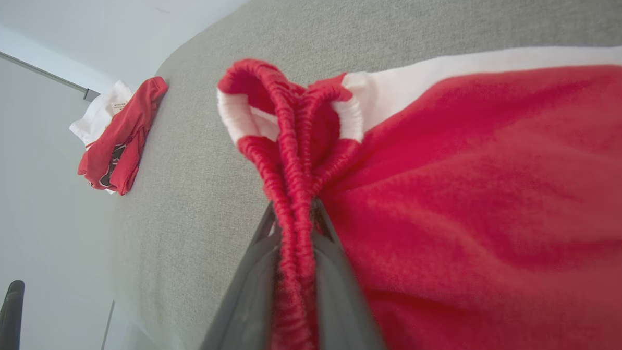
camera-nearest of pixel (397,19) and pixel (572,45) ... Pixel (572,45)
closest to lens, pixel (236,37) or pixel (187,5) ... Pixel (236,37)
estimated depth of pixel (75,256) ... 88 cm
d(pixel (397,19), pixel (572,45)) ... 10 cm
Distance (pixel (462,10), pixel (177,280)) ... 33 cm
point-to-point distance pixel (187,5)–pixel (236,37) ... 38 cm
